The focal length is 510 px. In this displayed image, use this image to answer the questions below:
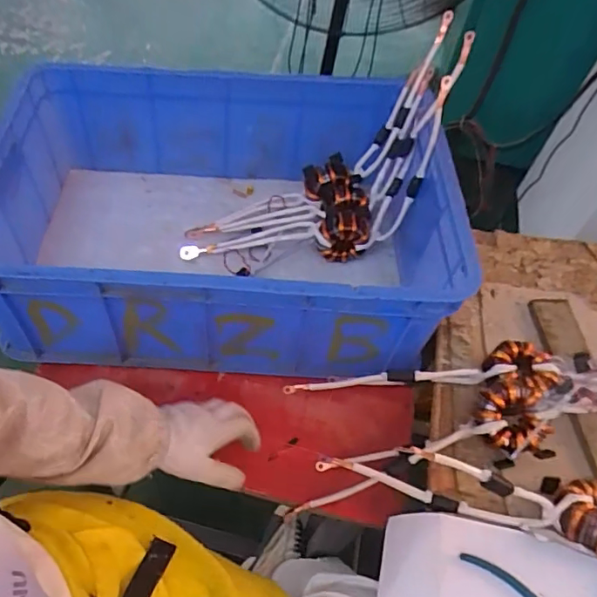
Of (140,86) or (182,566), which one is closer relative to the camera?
(182,566)

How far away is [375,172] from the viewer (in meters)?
0.855

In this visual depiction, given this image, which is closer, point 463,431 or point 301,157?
point 463,431

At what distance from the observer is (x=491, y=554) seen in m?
0.530

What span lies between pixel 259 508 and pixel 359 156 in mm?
716

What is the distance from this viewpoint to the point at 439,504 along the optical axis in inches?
22.26

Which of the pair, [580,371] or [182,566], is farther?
[580,371]

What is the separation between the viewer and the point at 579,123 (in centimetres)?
154.5

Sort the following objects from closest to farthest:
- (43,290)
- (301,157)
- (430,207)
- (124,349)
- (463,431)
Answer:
1. (43,290)
2. (463,431)
3. (124,349)
4. (430,207)
5. (301,157)

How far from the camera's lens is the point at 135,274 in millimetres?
537

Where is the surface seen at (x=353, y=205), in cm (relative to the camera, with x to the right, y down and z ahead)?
(7.9, -14.1, 82.0)

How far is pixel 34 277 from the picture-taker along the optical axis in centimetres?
52.3

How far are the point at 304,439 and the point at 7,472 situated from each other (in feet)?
1.179

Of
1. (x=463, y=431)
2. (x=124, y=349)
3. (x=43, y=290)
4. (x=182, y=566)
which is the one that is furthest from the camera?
(x=124, y=349)

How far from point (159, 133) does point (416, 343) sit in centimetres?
54.6

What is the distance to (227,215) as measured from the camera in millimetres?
854

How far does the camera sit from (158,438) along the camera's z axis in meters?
0.501

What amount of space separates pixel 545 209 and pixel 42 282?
58.60 inches

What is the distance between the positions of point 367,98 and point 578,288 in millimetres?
418

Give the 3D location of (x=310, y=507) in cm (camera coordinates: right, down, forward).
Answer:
(1.3, 25.0, 60.1)

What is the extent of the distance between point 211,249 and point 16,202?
0.290m

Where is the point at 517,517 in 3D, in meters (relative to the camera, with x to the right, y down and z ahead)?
(0.230, 0.235, 0.566)

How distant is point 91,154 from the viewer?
2.916 feet
